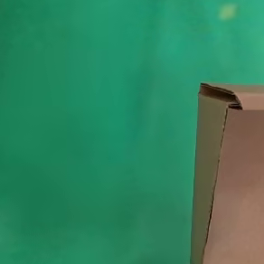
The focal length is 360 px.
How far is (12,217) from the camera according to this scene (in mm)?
219

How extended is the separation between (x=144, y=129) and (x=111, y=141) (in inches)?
1.30

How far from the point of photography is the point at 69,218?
23.9 cm

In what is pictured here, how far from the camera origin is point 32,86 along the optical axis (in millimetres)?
238

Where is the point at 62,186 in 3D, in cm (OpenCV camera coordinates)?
(-4.5, 3.6, 24.0)

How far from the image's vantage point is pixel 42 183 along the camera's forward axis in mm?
232

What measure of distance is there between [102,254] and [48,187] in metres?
0.061

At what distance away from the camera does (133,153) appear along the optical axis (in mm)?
276

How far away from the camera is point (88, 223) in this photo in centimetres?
24.6

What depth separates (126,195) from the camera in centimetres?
26.7

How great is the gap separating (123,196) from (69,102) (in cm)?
7.8

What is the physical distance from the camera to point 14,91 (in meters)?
0.231

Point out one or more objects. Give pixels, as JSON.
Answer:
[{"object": "thin wall", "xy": [206, 187]}]

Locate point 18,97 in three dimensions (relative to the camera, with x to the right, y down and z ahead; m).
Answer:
(-0.069, -0.021, 0.232)

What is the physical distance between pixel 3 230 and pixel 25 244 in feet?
0.054
